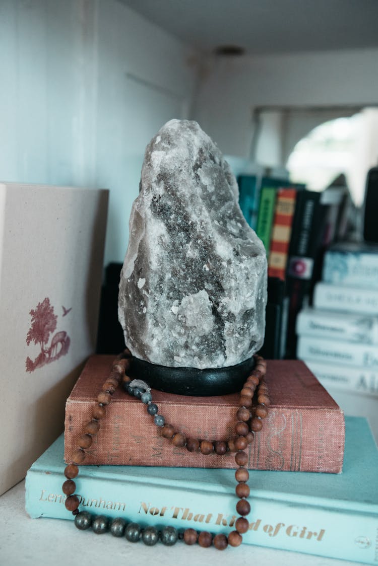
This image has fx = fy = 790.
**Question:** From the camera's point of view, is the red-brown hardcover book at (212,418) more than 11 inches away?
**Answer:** yes

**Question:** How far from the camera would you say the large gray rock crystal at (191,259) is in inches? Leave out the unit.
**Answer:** 22.6

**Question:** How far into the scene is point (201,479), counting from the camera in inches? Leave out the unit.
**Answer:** 22.3

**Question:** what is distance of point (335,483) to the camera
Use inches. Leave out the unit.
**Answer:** 22.4

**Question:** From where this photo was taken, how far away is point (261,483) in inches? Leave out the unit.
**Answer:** 22.3

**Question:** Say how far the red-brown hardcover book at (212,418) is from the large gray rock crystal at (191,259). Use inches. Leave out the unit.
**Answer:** 4.6

